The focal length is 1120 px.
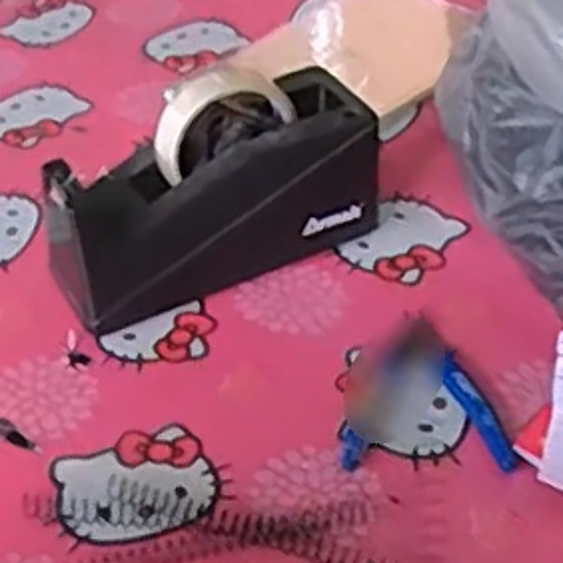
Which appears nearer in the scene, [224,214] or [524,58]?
[524,58]

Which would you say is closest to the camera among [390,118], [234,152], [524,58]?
[524,58]

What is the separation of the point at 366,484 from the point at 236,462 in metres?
0.070

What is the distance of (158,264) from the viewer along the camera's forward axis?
665mm

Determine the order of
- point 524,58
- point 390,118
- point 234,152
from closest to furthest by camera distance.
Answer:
point 524,58, point 234,152, point 390,118

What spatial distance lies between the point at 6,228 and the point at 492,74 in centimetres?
34.2

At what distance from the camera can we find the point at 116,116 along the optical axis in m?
0.874

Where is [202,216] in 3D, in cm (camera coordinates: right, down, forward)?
(-4.7, -3.8, 66.2)

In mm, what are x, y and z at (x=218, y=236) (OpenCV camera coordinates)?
(-38, -27, 671)

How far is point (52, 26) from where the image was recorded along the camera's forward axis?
3.266 feet

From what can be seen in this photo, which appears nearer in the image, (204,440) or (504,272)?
(204,440)

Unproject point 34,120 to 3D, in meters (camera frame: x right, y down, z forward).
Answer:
(-0.197, -0.128, 0.892)

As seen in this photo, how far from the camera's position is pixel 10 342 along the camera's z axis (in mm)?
680

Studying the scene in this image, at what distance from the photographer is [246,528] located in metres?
0.561

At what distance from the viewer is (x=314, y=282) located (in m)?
0.707

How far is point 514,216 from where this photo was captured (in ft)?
2.114

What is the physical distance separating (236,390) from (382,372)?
8.4 centimetres

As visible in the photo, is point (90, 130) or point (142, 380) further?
point (90, 130)

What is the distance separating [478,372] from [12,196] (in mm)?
363

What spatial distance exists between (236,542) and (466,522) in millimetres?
114

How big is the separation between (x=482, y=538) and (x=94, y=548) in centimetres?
19.2

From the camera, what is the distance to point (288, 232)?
2.293ft

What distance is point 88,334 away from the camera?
67.4 centimetres
